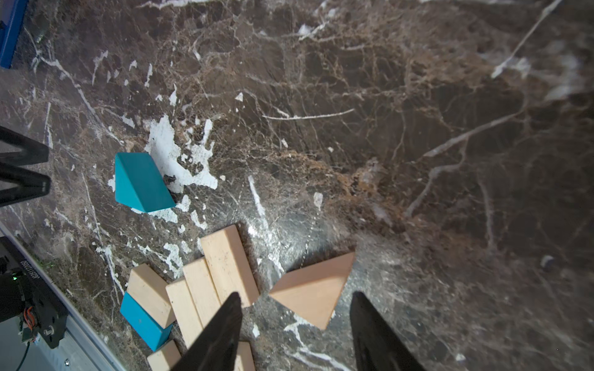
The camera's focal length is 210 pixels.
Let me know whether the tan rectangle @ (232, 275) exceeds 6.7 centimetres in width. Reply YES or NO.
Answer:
NO.
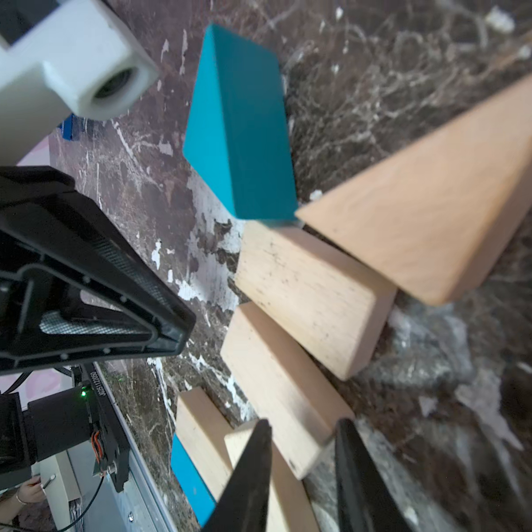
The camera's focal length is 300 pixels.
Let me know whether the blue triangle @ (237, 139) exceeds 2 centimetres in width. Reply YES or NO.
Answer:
YES.
